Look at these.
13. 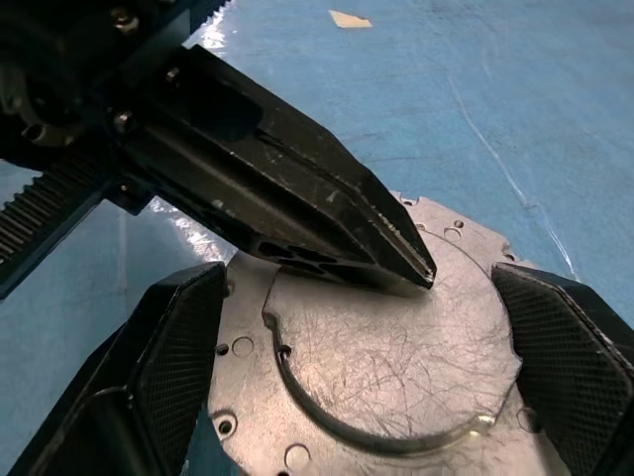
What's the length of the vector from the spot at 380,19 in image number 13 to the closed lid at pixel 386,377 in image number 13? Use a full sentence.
As the crow flies, the spot at 380,19 in image number 13 to the closed lid at pixel 386,377 in image number 13 is 282 mm.
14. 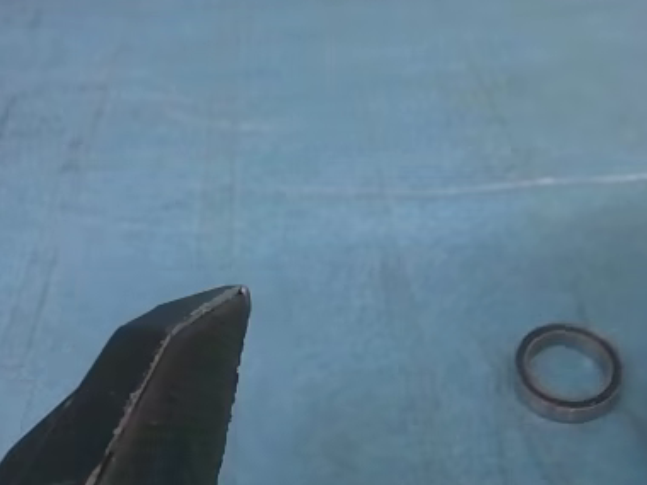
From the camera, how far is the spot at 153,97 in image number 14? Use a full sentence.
The camera is separated from the spot at 153,97 in image number 14 by 229 mm.
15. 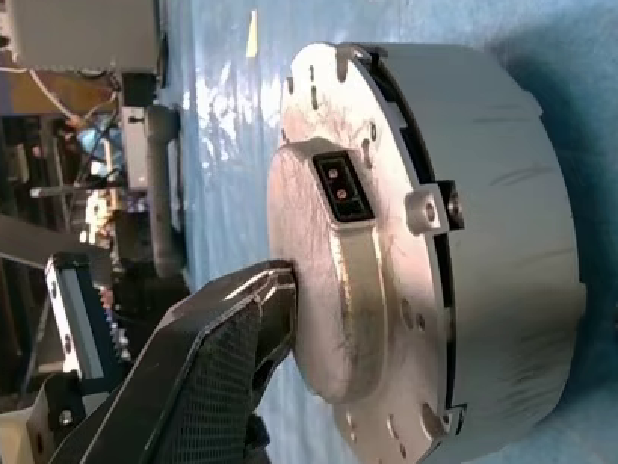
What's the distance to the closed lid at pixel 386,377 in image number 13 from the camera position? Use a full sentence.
In camera coordinates, the closed lid at pixel 386,377 in image number 13 has a depth of 80 mm.
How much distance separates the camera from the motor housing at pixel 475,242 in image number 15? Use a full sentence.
The motor housing at pixel 475,242 in image number 15 is at a depth of 87 mm.
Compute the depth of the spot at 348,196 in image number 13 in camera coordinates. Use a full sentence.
The spot at 348,196 in image number 13 appears at a camera distance of 79 mm.
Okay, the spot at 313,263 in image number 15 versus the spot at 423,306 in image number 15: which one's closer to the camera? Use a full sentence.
Between the spot at 313,263 in image number 15 and the spot at 423,306 in image number 15, the lens is nearest to the spot at 423,306 in image number 15.
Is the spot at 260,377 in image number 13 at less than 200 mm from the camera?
yes
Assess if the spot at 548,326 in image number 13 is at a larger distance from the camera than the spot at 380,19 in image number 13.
no
